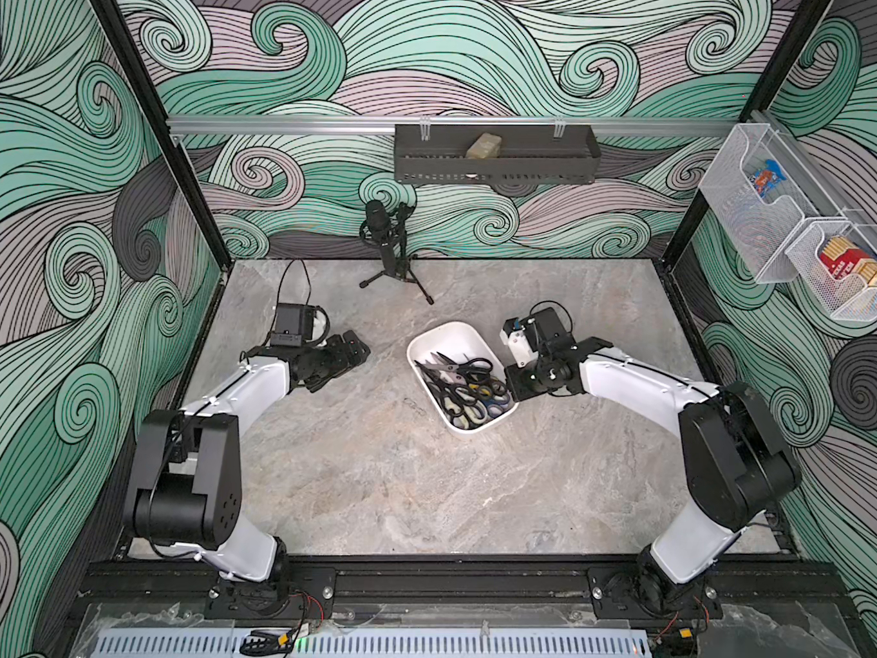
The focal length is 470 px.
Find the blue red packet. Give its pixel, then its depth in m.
(770, 173), 0.848 m
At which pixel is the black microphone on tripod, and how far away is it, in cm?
(385, 225), 98.2 cm
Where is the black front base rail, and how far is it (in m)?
(463, 585), 0.772 m
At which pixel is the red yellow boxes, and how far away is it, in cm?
(841, 257), 67.4 cm
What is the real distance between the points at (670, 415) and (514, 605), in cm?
43.2
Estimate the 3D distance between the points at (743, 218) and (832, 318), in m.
0.291
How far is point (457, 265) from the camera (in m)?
1.239
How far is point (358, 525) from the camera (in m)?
0.820
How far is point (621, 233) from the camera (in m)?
1.226
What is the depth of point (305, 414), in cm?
95.8
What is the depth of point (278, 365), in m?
0.640
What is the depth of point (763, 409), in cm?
49.1
